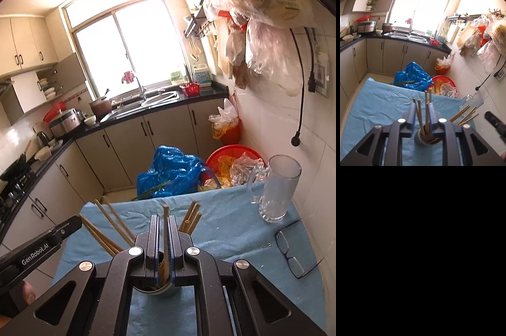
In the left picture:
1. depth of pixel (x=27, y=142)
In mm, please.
Pixel (x=27, y=142) sits about 1185 millimeters away.
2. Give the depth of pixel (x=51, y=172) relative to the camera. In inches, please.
Close to 39 inches.
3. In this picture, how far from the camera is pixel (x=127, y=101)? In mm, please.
1640 millimeters from the camera.
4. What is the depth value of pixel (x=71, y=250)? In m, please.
Approximately 0.38 meters.
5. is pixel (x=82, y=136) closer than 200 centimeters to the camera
yes
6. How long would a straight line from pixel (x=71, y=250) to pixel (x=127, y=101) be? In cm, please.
They're about 162 centimeters apart.
